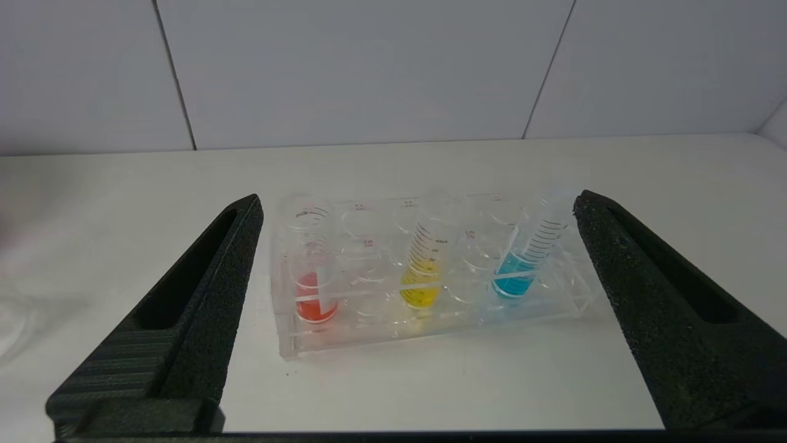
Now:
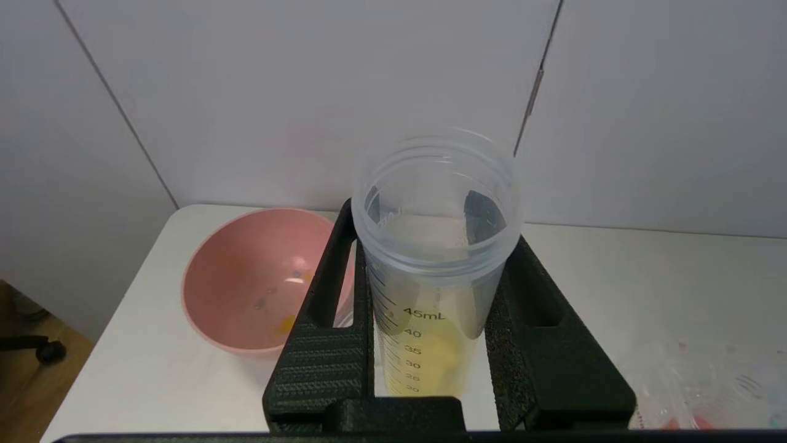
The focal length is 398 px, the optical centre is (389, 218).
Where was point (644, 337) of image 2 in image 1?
[329, 233]
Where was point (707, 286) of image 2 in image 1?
[404, 184]
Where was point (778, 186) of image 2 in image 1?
[446, 82]
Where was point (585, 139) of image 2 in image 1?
[237, 30]
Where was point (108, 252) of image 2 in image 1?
out of view
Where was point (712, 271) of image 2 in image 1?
[412, 171]
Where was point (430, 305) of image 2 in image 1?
moved
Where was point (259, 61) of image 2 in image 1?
out of view
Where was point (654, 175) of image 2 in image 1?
[331, 74]
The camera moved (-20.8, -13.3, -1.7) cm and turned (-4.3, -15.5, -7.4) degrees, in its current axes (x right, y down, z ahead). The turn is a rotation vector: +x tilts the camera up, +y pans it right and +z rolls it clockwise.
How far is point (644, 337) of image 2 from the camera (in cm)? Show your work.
In image 1: (329, 233)
Lens distortion: small
Without the rotation = (329, 233) rotated by (4.3, 15.5, 7.4) degrees = (438, 202)
Parallax in x = 438 - 644 = -206 px
Pixels from centre = 438 - 389 = 49 px
Depth = (focal length × move right - pixels from centre × move ahead) / parallax = (398 × (-20.8) - 49 × (-1.7)) / (-206) = (-8278.4 - (-83.3)) / (-206) = -8195.1 / (-206) = 39.8 cm
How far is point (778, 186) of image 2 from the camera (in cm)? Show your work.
In image 1: (446, 82)
Lens distortion: small
Without the rotation = (446, 82) rotated by (4.3, 15.5, 7.4) degrees = (589, 51)
Parallax in x = 589 - 778 = -189 px
Pixels from centre = 589 - 389 = 200 px
Depth = (focal length × move right - pixels from centre × move ahead) / parallax = (398 × (-20.8) - 200 × (-1.7)) / (-189) = (-8278.4 - (-340)) / (-189) = -7938.4 / (-189) = 42.0 cm
